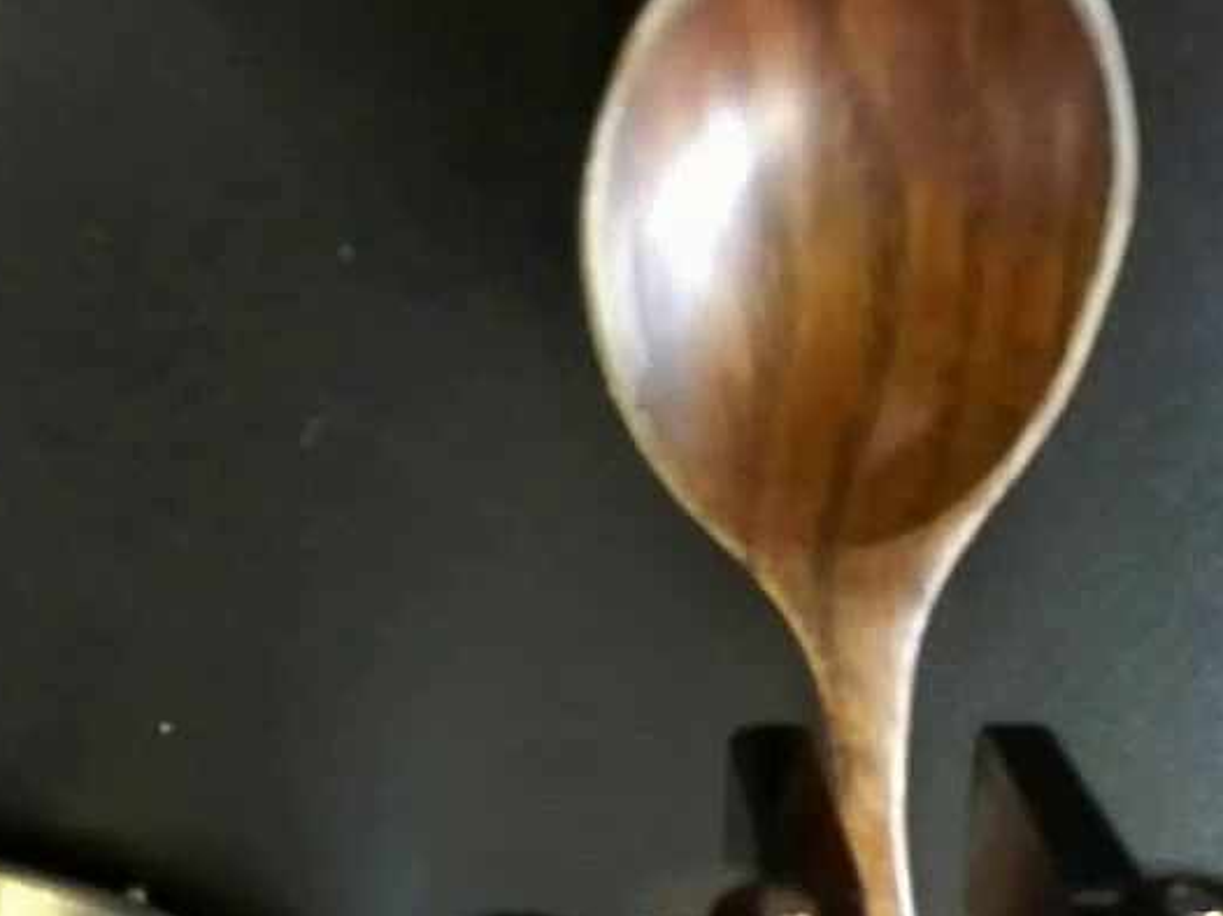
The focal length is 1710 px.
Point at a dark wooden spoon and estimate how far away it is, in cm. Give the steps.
Pixel: (866, 219)
Edges: (593, 341), (1030, 461)
Span in the image = √((1030 - 593)² + (461 - 341)²) = 453 px
Physical span ≈ 3.7 cm
Depth = focal length · physical span / span in the image = 1710 · 3.7 / 453 = 14.0 cm
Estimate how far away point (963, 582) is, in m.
0.174
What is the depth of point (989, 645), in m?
0.181
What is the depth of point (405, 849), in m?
0.205
